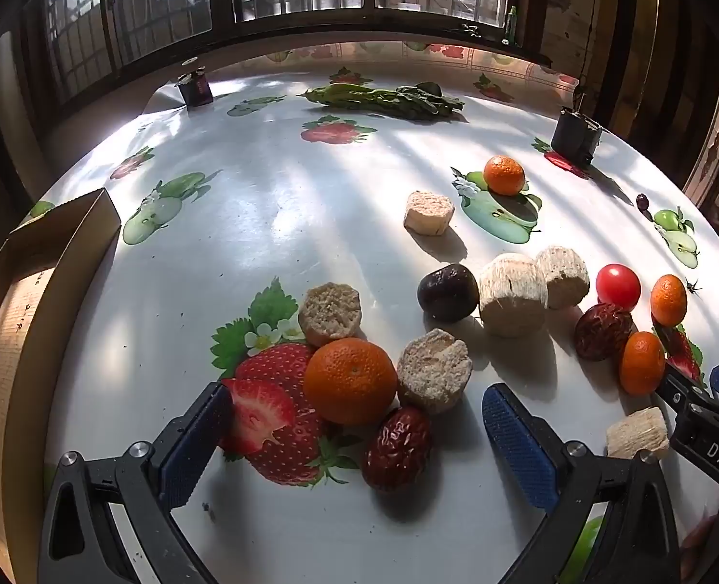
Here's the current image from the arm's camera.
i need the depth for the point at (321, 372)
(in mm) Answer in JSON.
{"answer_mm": 92}
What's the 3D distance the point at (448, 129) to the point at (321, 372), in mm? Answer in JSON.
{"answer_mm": 295}
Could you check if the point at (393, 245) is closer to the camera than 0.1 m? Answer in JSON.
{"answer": false}
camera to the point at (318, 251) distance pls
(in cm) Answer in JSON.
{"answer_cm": 15.9}
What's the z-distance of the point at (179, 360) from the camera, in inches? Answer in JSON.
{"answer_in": 4.6}
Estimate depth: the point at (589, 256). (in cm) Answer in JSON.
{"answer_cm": 16.2}
